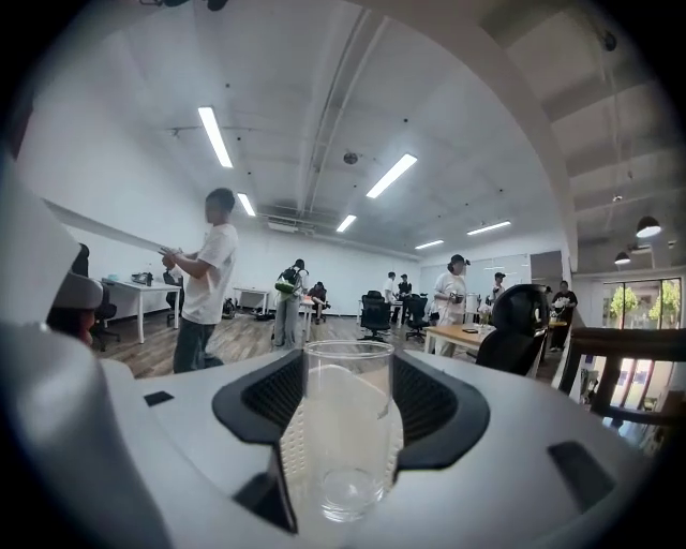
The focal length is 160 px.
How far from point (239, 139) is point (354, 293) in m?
5.456

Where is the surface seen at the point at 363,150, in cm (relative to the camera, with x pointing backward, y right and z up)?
(-261.4, 28.3, 229.8)

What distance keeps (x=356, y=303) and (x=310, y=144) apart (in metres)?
5.087

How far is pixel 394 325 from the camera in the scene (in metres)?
4.925

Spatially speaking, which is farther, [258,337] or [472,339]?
[258,337]

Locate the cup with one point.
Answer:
(345, 429)

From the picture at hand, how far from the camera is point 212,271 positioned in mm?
827

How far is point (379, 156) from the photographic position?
270.8 cm

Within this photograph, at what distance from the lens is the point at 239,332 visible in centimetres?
272.9

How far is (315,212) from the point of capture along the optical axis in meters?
5.181

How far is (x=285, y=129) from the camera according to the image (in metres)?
1.992

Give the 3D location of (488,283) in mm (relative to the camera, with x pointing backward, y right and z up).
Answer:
(-3882, 4073, -305)

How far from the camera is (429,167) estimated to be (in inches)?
109.93

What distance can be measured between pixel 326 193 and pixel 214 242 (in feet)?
12.743

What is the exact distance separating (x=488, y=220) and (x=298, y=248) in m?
6.461

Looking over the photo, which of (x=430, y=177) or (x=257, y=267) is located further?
(x=257, y=267)

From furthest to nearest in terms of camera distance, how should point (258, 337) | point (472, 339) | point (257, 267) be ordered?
point (257, 267)
point (258, 337)
point (472, 339)

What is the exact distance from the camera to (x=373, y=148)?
253.7cm
